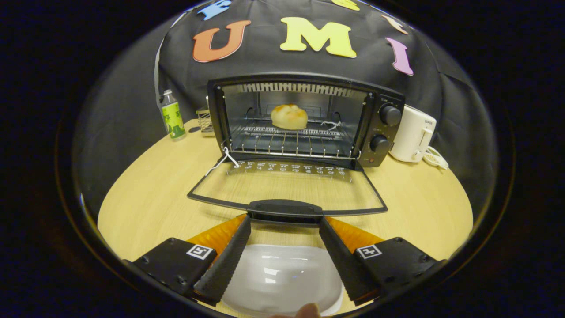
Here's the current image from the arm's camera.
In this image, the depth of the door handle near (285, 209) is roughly 5 in.
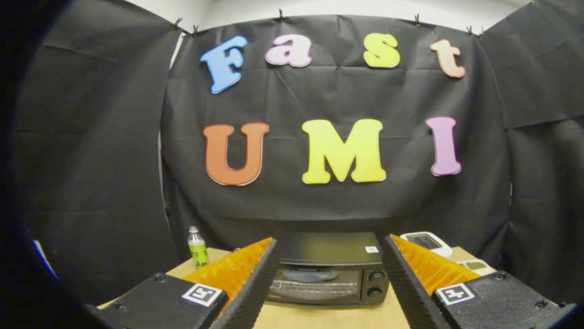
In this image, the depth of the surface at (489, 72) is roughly 28 in.
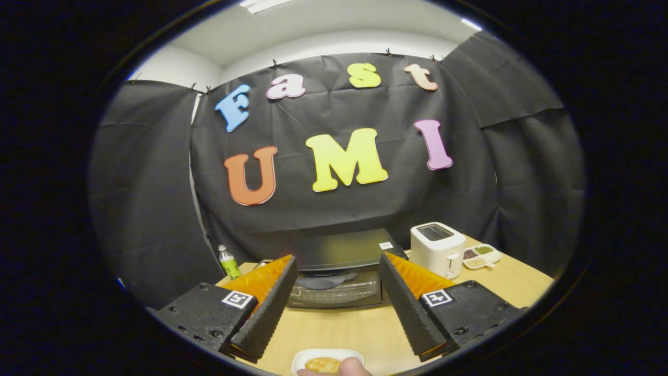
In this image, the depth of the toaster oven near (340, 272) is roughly 12 in.
